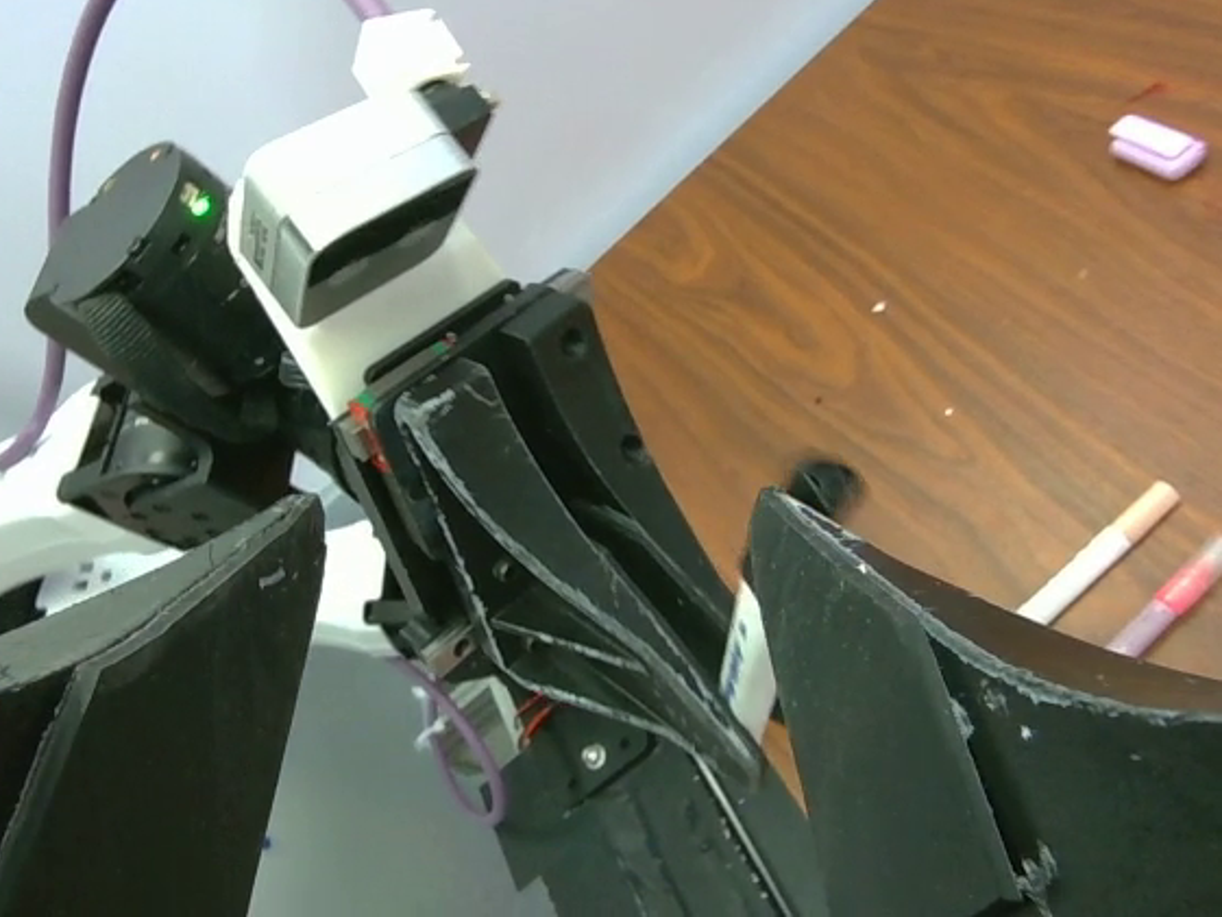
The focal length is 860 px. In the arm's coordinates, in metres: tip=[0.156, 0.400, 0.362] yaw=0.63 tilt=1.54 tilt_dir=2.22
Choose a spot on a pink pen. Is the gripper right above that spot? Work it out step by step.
Pink pen: pixel (1186, 589)
Where the gripper would land: (732, 653)
Error right in the picture ≈ 0.109 m
Error up in the picture ≈ 0.083 m
Picture right, in the arm's axes = (cos(yaw), sin(yaw)) = (cos(0.63), sin(0.63)) = (0.808, 0.589)
Picture up, in the arm's axes = (-sin(yaw), cos(yaw)) = (-0.589, 0.808)
Move = error right × picture right + error up × picture up = 0.109 × (0.808, 0.589) + 0.083 × (-0.589, 0.808) = (0.039, 0.131) m
New position = tip + move = (0.156, 0.400) + (0.039, 0.131) = (0.195, 0.531) m
Distance to move = √(0.039² + 0.131²) = 0.137 m
Lined up (within 0.02 m)? 0.137 ≥ 0.02, so no
